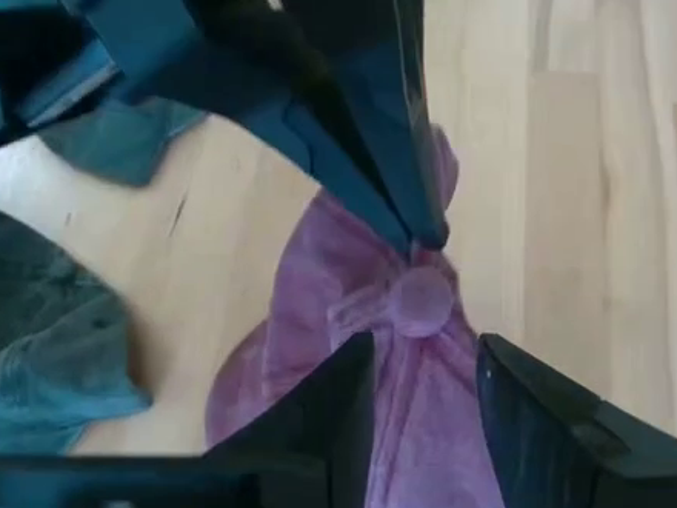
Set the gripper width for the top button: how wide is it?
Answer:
Approximately 0.6in
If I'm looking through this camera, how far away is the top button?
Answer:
Approximately 5.0in
